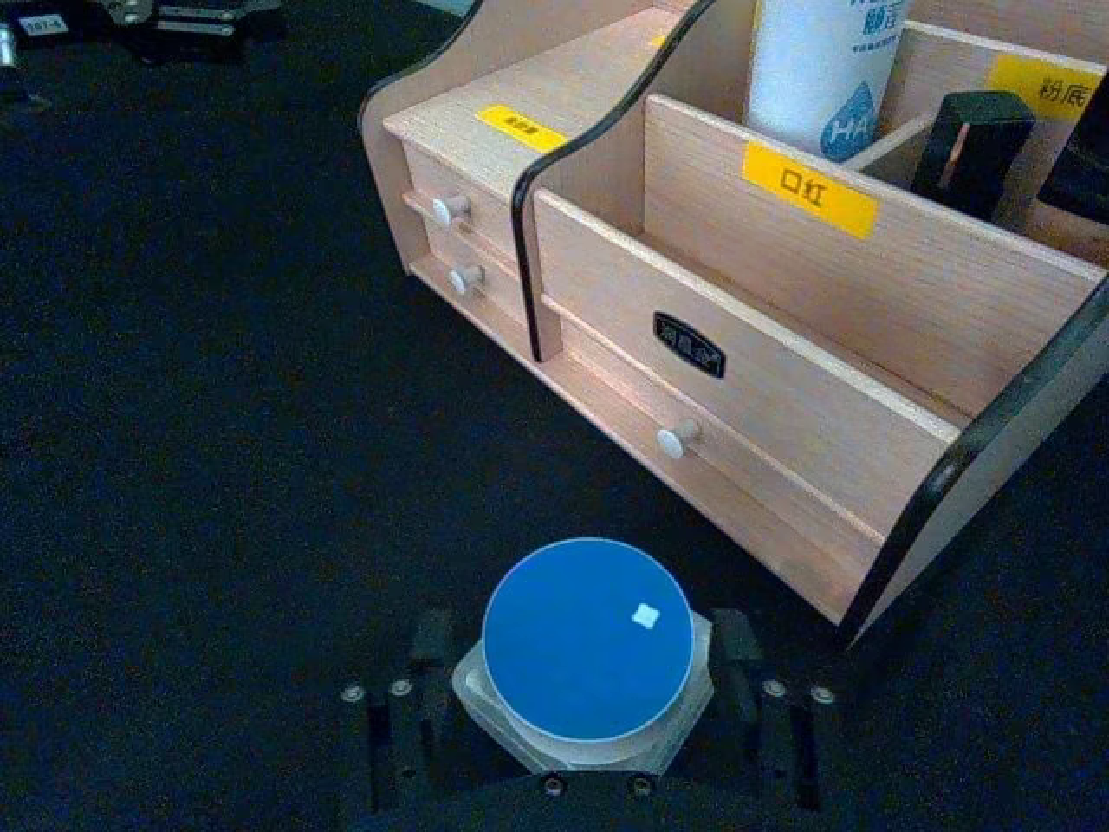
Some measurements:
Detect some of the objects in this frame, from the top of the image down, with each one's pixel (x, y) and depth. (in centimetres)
1. white bottle: [822, 70], 21.2 cm
2. black rectangular object: [976, 137], 18.9 cm
3. black rectangular object: [1078, 182], 17.6 cm
4. wooden storage box: [836, 366], 17.6 cm

